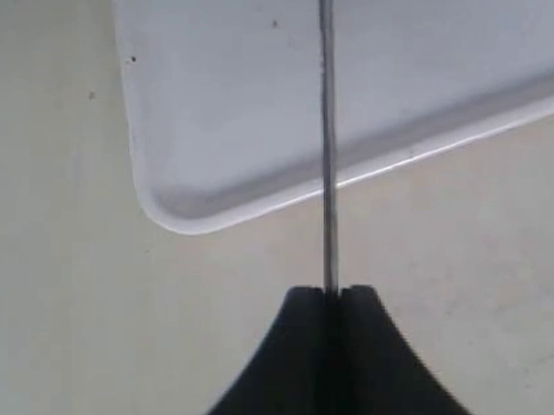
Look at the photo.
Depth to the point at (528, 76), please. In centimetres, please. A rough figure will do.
Somewhere near 25 centimetres.

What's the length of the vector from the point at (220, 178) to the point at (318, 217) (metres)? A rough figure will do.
0.05 metres

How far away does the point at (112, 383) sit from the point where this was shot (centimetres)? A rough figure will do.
I'd estimate 27 centimetres.

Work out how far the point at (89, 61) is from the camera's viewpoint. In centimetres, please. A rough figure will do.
Depth: 33 centimetres.

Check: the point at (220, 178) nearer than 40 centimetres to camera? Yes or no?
yes

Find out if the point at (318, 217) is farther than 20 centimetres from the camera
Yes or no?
yes

